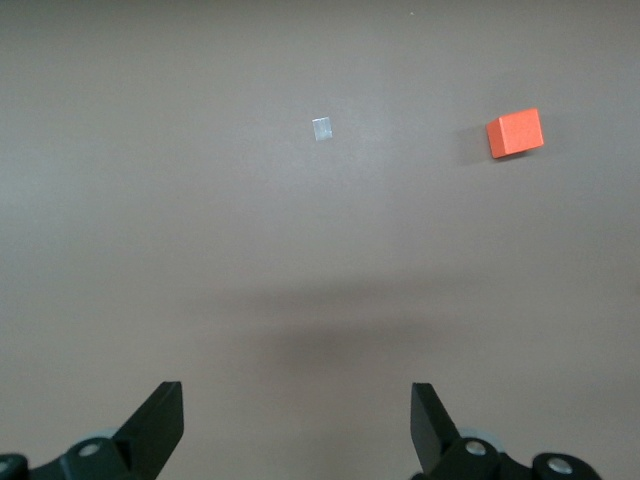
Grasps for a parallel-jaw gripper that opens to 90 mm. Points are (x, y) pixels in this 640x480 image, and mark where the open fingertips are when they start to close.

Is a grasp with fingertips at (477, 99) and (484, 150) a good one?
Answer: No

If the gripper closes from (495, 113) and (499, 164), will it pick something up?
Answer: Yes

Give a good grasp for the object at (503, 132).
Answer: [[504, 113], [518, 157]]

